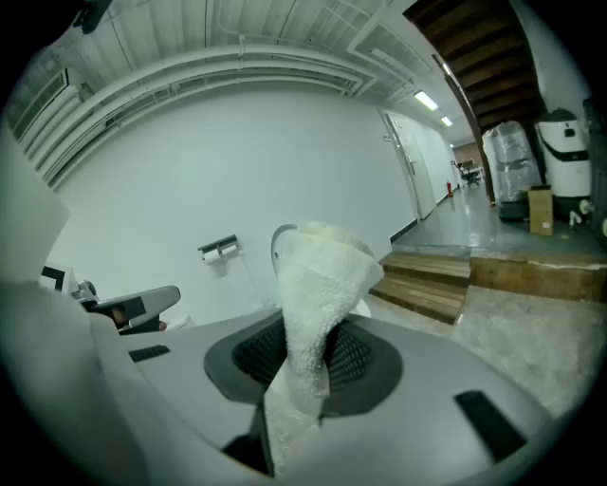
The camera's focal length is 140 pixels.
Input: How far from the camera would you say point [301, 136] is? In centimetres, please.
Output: Estimated at 126.1 cm.
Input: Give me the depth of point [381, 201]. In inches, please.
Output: 66.6 in from the camera.
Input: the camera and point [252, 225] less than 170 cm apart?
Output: yes
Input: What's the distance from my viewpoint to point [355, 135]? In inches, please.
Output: 61.1 in, roughly.
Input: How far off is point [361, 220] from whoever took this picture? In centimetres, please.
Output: I'd estimate 154.1 cm.
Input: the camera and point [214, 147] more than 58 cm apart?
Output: yes
